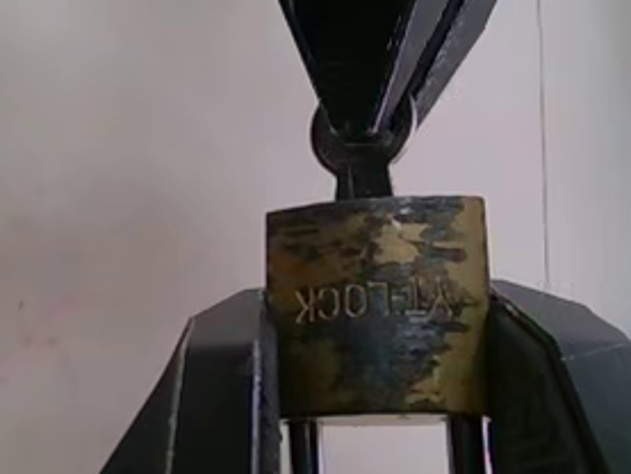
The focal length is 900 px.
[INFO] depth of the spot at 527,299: 0.089 m.
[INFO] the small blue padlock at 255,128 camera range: Not visible.
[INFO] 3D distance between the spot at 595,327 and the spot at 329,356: 0.025 m.
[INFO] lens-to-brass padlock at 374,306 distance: 0.090 m.
